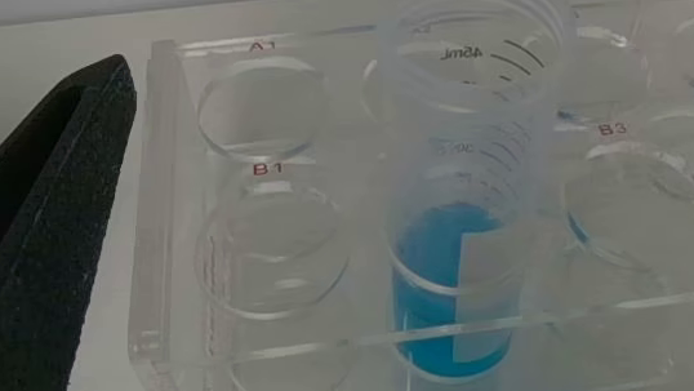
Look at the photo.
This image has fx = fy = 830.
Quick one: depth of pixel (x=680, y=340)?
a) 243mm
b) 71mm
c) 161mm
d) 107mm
a)
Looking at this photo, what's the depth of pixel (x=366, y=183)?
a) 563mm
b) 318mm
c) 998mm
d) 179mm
d)
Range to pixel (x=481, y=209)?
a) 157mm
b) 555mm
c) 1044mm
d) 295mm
a)
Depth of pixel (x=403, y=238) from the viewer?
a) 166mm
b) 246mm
a)
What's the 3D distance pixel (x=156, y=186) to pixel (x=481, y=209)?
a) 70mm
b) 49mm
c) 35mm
a)
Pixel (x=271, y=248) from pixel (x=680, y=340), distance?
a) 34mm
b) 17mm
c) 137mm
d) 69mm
c)
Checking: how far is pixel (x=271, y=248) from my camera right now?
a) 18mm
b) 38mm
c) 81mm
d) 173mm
d)
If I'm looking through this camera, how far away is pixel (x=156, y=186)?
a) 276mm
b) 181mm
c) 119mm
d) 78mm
b)
